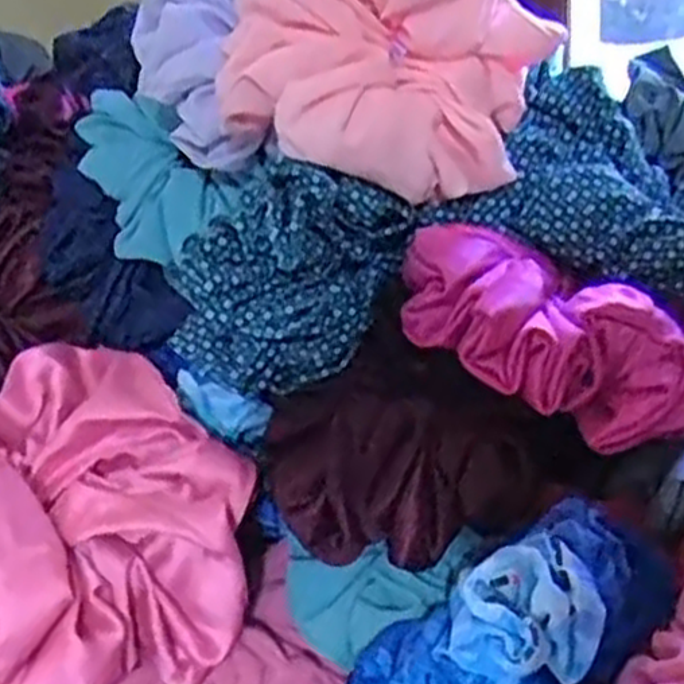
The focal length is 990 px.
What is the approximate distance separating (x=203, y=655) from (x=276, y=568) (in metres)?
0.082

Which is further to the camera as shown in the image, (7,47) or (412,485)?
(7,47)

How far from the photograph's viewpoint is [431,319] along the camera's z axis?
1.261ft

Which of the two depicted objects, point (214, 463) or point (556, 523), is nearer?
point (556, 523)

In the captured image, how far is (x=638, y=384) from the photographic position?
0.366 metres

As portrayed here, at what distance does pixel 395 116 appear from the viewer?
1.263 feet

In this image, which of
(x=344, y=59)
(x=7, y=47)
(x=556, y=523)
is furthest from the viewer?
(x=7, y=47)

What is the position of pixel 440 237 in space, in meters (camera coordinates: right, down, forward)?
(0.039, -0.041, 0.395)

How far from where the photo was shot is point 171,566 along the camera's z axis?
379 mm

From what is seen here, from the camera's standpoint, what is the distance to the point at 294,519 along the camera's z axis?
379 mm

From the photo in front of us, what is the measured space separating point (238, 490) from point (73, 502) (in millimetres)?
62

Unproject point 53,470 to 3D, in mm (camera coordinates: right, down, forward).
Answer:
(-115, 51, 395)

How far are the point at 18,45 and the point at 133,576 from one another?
57.1cm

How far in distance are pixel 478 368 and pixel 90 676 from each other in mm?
175

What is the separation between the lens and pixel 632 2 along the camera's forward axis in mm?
2530

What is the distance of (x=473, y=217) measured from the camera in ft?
1.387

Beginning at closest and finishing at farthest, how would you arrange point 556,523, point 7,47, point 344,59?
1. point 556,523
2. point 344,59
3. point 7,47

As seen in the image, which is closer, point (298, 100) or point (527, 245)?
point (298, 100)

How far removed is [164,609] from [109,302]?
16.7cm

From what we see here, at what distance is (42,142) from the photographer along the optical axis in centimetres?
60.7

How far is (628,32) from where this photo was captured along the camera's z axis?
2.586m

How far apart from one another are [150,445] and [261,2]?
0.581 feet

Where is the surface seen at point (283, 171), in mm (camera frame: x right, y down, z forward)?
(-22, -64, 373)
